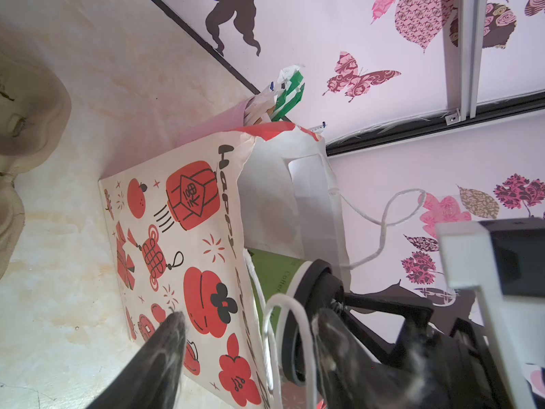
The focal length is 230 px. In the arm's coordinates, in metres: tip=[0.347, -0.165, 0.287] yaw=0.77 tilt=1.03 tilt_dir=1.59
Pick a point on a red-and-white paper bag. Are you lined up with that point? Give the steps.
Red-and-white paper bag: at (176, 227)
Spot straight below the gripper: (73, 277)
Offset right in the image ≈ 0.032 m
Offset up in the image ≈ 0.047 m
Image right, in the arm's axes = (cos(yaw), sin(yaw)) = (cos(0.77), sin(0.77)) = (0.718, 0.696)
Image up, in the arm's axes = (-sin(yaw), cos(yaw)) = (-0.696, 0.718)
Move = offset right * image right + offset up * image up = 0.032 * (0.718, 0.696) + 0.047 * (-0.696, 0.718) = (-0.010, 0.056) m
New position = tip + move = (0.347, -0.165) + (-0.010, 0.056) = (0.337, -0.109) m
Length of the move = sqrt((-0.010)^2 + 0.056^2) = 0.057 m
Lined up (within 0.02 m)? 0.057 >= 0.02, so no
